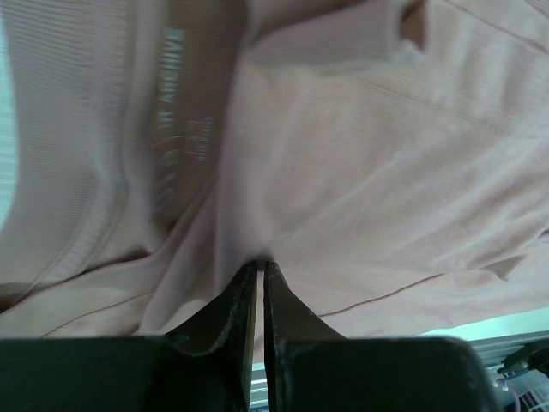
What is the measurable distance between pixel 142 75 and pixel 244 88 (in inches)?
1.05

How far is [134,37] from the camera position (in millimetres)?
76

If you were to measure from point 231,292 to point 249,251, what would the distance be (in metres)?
0.038

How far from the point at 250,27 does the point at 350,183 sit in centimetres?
6.7

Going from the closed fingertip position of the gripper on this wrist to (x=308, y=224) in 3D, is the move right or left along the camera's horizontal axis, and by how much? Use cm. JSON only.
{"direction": "right", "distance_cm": 2.0}

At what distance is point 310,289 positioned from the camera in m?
0.172

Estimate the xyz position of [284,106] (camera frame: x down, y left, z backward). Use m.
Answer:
(-0.031, -0.001, -0.102)

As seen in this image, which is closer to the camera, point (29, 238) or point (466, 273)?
point (29, 238)

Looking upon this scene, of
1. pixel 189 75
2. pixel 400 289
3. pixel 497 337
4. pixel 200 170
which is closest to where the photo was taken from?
pixel 189 75

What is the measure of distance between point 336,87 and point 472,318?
25.8 cm

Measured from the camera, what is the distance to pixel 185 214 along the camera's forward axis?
11.9 cm

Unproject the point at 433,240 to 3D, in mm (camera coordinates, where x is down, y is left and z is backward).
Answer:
(16, -79, -171)

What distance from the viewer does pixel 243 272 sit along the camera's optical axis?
0.126 m

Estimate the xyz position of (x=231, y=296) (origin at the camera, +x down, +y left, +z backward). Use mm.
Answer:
(26, 15, -101)

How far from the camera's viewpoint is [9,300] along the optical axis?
121mm

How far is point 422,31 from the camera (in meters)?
0.096

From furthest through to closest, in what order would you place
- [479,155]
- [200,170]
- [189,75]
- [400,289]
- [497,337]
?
[497,337]
[400,289]
[479,155]
[200,170]
[189,75]

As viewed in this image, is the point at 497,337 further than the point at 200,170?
Yes

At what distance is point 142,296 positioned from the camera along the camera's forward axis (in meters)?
0.141

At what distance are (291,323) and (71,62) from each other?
0.262 ft

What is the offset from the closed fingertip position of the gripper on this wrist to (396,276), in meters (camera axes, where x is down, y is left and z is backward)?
(0.014, -0.073, -0.038)

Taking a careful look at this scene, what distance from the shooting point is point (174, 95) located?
0.090 meters

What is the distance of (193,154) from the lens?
0.105m

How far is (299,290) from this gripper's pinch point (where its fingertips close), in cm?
3.3

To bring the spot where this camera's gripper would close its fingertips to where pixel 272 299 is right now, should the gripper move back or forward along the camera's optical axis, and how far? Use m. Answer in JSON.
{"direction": "back", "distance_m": 0.051}

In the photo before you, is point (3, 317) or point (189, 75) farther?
point (3, 317)
